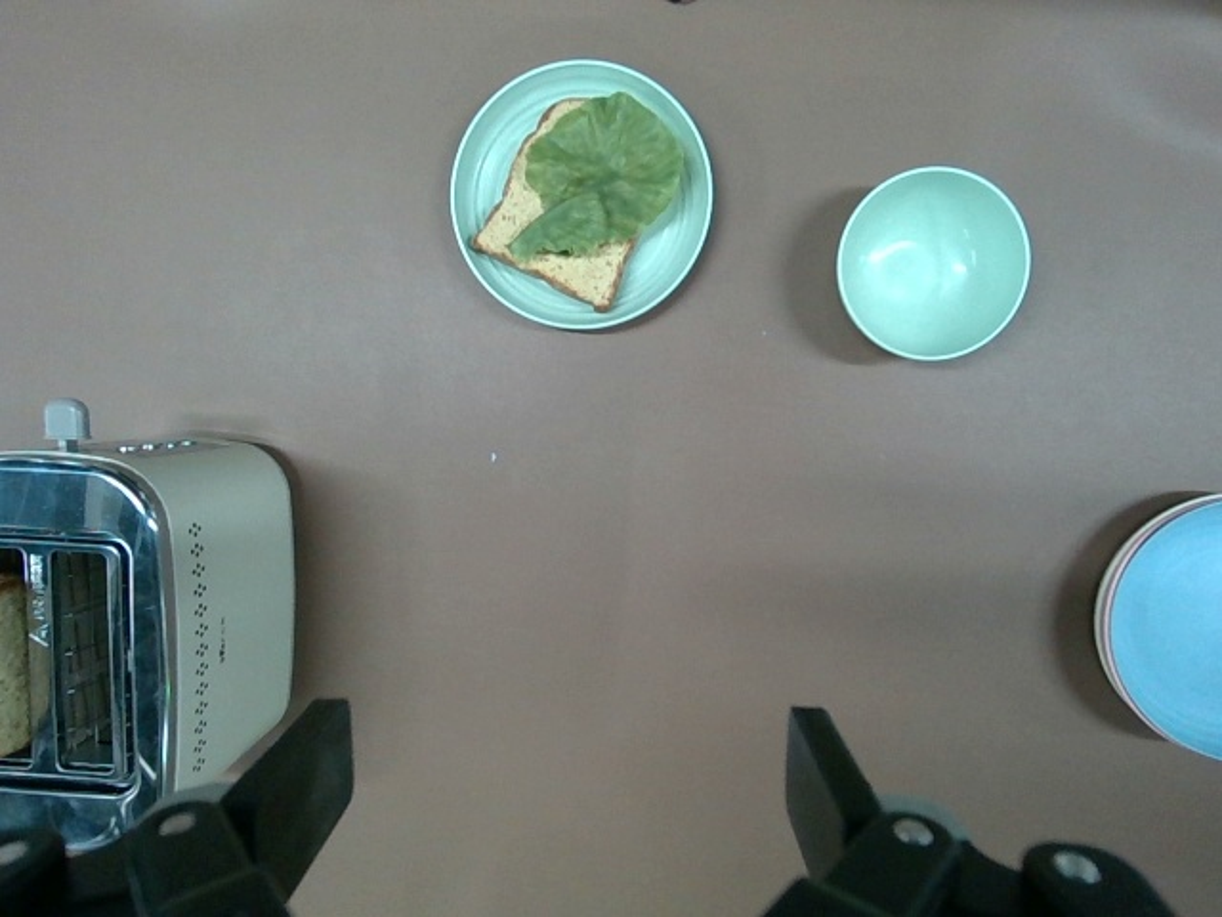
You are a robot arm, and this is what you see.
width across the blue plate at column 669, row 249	7.8 inches
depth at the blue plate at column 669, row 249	22.4 inches
